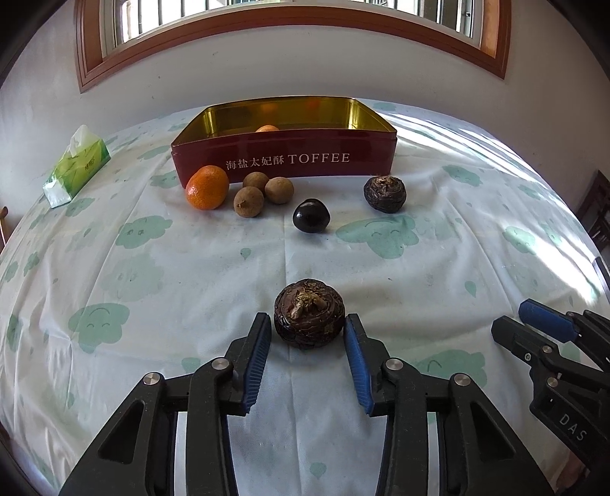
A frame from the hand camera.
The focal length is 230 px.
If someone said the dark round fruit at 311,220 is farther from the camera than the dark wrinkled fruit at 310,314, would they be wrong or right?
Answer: Right.
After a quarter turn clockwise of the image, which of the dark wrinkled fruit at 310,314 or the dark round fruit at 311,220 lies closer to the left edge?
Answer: The dark wrinkled fruit.
